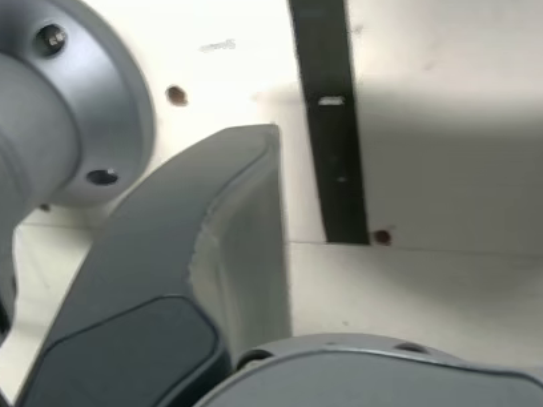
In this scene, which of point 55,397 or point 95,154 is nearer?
point 55,397

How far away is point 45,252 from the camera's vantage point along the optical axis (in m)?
0.294

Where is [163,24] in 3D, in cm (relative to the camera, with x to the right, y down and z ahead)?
(-4.0, -6.7, 19.1)

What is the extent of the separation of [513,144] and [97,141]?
15.7 centimetres

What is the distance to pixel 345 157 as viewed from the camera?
203mm

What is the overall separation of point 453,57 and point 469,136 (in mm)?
30

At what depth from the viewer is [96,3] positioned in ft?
0.633

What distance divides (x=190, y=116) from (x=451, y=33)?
10.5 centimetres

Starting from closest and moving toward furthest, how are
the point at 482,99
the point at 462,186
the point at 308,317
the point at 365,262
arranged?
the point at 482,99 → the point at 462,186 → the point at 365,262 → the point at 308,317

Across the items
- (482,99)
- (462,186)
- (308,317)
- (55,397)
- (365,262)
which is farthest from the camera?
(308,317)

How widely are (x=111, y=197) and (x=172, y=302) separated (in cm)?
17.1

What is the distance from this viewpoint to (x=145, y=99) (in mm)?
210

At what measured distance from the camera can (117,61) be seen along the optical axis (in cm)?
19.7

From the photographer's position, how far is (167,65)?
0.659ft

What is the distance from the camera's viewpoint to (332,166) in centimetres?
20.7

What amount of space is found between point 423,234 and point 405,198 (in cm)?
1.9

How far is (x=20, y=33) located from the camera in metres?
0.188

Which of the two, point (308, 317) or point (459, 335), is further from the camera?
point (308, 317)

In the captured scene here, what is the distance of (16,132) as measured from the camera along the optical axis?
0.174 m

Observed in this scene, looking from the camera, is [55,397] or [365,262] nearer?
[55,397]

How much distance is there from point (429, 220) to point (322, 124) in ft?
0.192

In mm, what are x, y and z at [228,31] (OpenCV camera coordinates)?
(-16, -62, 185)

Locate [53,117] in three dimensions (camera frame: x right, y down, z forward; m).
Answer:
(-0.080, -0.032, 0.190)
